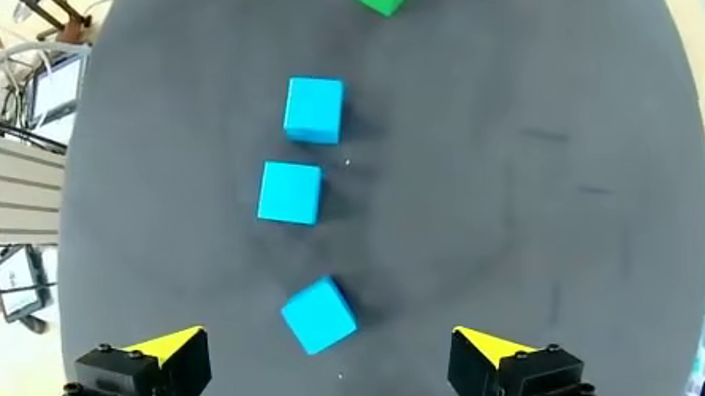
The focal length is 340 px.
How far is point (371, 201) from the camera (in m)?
0.201
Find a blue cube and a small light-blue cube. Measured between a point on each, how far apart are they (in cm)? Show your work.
Blue cube: pixel (319, 317), depth ≈ 16.6 cm
Small light-blue cube: pixel (290, 186), depth ≈ 17.0 cm
Difference across the image ≈ 6.9 cm
Depth difference = 17.0 - 16.6 = 0.4 cm
Straight-line distance = √(difference across the image² + depth difference²) = √(6.9² + 0.4²) = 6.9 cm
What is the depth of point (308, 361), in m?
0.195
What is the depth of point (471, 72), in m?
0.207
